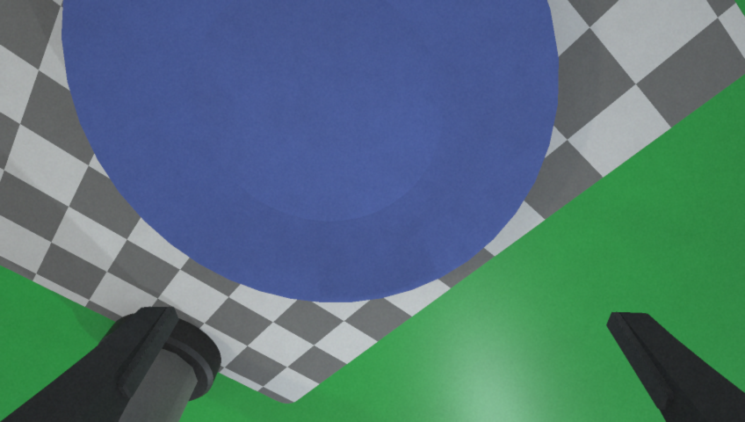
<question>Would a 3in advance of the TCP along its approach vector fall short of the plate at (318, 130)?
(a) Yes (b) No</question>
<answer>(a)</answer>
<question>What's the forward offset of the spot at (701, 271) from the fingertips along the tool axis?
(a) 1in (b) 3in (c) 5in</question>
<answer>(c)</answer>
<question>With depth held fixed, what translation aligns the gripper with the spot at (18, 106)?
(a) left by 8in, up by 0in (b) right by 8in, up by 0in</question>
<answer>(a)</answer>
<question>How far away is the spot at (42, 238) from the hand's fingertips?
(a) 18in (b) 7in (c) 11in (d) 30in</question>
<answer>(c)</answer>
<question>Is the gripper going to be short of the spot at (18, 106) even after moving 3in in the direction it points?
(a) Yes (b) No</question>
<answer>(a)</answer>
